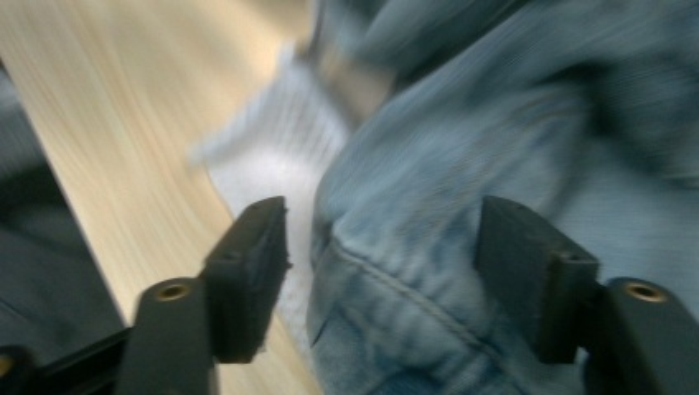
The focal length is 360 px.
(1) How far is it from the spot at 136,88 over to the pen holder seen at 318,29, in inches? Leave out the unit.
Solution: No pen holder in this image
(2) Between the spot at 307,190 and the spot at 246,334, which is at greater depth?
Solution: spot at 307,190
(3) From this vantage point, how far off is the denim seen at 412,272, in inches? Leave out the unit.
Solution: 3.4
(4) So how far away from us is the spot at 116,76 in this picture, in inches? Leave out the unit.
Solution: 8.6
